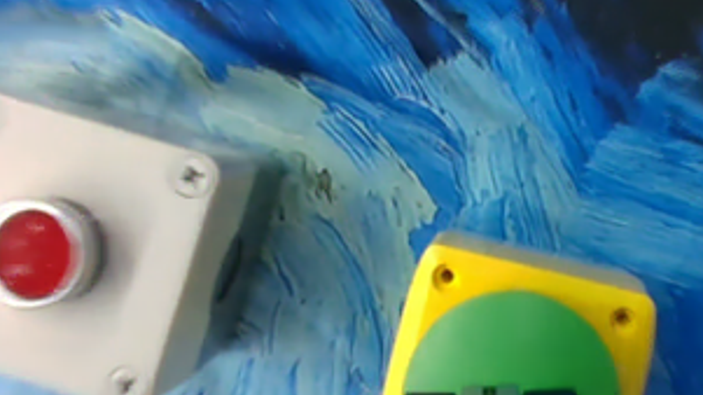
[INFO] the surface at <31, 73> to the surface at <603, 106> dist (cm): 20
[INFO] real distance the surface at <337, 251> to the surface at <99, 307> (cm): 10
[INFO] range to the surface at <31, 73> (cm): 39
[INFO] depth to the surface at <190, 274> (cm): 30
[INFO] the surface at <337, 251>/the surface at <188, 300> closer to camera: surface at <188, 300>
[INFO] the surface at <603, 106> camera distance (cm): 36
